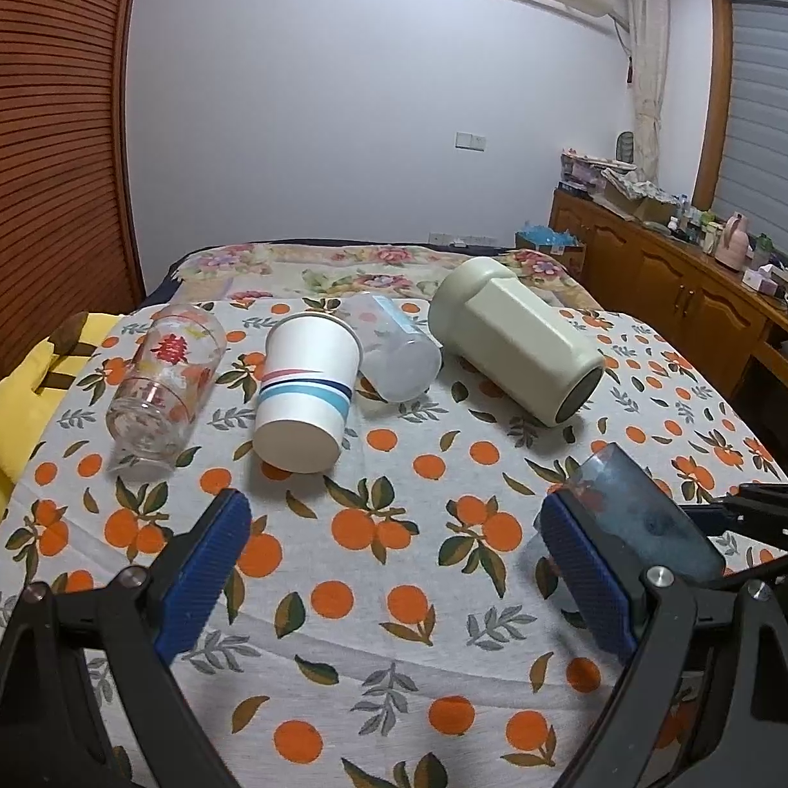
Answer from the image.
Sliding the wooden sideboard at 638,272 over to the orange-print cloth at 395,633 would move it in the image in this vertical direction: down.
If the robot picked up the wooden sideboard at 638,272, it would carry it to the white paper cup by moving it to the left in the frame.
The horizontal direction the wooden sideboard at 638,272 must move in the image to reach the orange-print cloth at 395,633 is left.
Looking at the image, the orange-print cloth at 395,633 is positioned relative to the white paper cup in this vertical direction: down.
